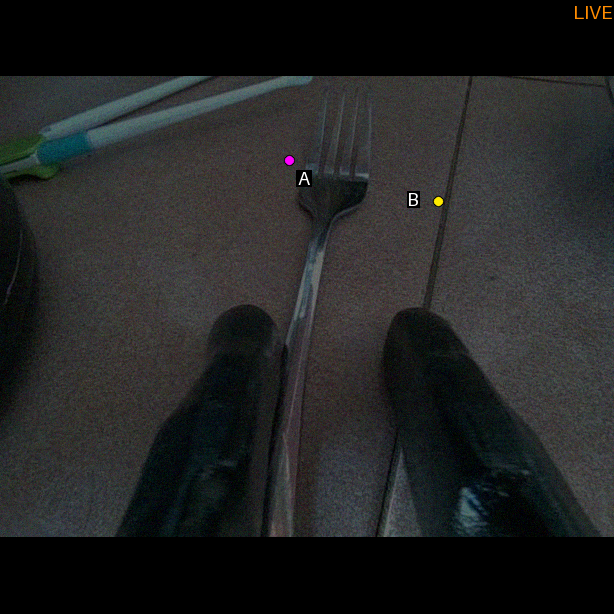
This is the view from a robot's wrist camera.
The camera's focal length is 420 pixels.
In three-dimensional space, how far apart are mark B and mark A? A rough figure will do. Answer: Around 6 cm
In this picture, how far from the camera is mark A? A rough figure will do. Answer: Around 16 cm
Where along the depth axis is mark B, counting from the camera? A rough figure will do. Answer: Around 15 cm
